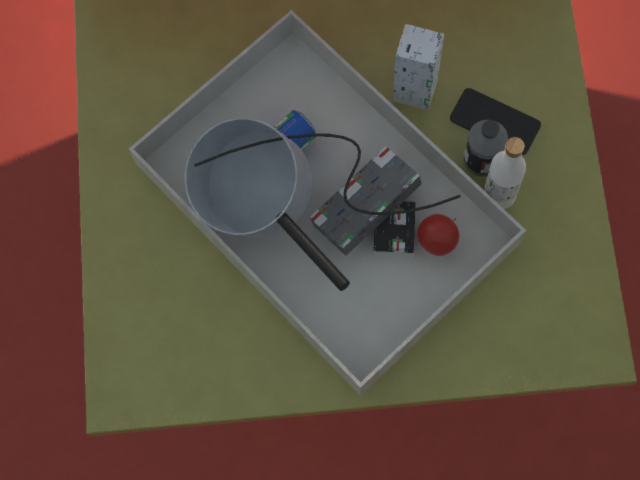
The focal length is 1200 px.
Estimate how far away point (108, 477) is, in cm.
274.0
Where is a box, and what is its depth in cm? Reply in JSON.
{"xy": [366, 194], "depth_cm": 213.0}
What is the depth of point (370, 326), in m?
2.117
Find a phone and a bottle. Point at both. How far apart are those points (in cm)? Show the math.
Phone: at (491, 108), depth ~ 223.1 cm
Bottle: at (484, 146), depth ~ 209.4 cm
Difference in the image plane ~ 8.7 cm
Depth difference = 223.1 - 209.4 = 13.7 cm
Straight-line distance = sqrt(difference in the image plane**2 + depth difference**2) = sqrt(8.7**2 + 13.7**2) = 16.2 cm
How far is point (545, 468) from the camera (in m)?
2.714
